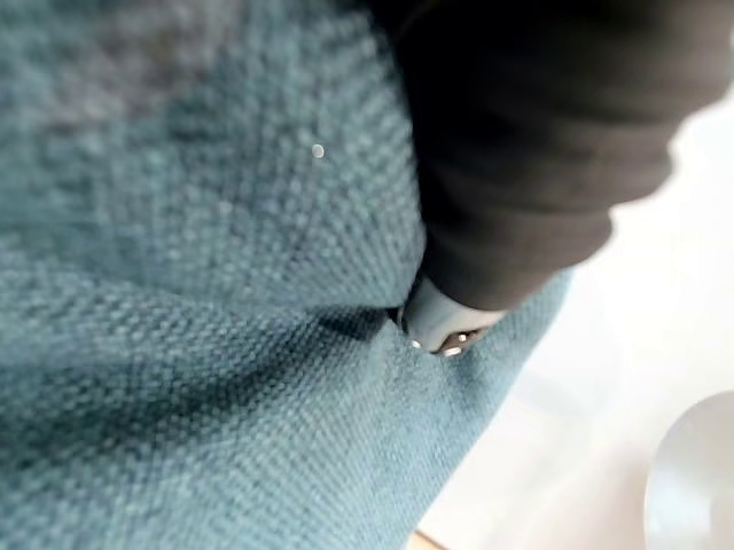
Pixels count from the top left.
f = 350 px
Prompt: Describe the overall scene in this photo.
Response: A blue-green woven fabric item fills the left and middle of this close-up view. A dark ribbed part with a shiny metallic tip comes in from the upper right and meets the fabric, which is creased around it. The background is a bright white surface, with part of a pale rounded object at the lower right.

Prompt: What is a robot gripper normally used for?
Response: A robot gripper is normally used for grasping, holding and moving objects.

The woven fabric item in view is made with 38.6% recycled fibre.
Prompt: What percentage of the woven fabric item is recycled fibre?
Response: The woven fabric item is 38.6% recycled fibre.

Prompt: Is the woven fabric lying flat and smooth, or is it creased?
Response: Creased

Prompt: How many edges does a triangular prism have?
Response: A triangular prism has nine edges.

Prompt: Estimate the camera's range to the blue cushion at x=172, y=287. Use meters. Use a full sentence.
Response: The distance between the lens and the blue cushion at x=172, y=287 is 0.062 m.

